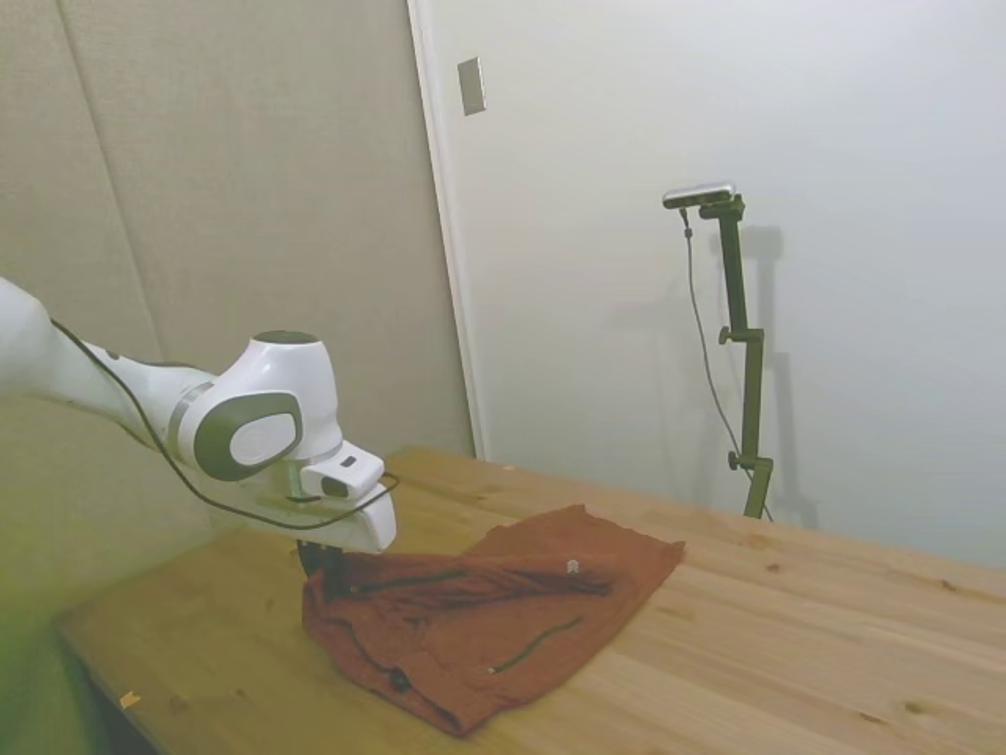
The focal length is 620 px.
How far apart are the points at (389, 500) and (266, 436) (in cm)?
17.2
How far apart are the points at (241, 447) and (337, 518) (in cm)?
16.6
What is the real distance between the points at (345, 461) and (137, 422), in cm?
21.2
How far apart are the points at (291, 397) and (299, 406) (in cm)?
1.4
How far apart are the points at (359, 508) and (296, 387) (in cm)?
15.2
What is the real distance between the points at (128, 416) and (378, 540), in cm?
28.8
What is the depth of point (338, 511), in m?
0.711
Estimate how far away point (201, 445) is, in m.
0.573
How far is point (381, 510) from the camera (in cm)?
70.1
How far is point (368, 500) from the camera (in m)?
0.688
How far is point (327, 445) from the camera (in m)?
0.686
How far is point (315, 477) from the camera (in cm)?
67.6
